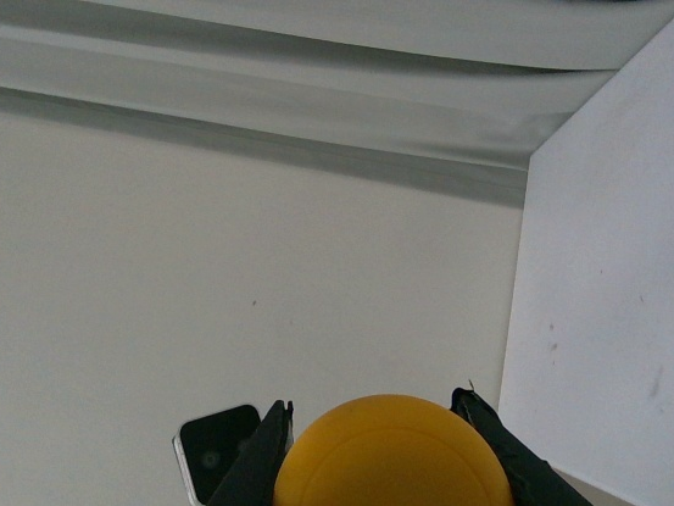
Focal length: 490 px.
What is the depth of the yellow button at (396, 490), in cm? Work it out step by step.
Actual size ≈ 3.6 cm
Edges: (274, 490), (510, 490)
Size in pixels = 510 - 274 = 236 px
Depth = focal length × actual size / size in pixels = 490 × 3.6 / 236 = 7.5 cm
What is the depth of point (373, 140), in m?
0.81
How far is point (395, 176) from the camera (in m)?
0.84
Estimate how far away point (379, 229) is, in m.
0.83
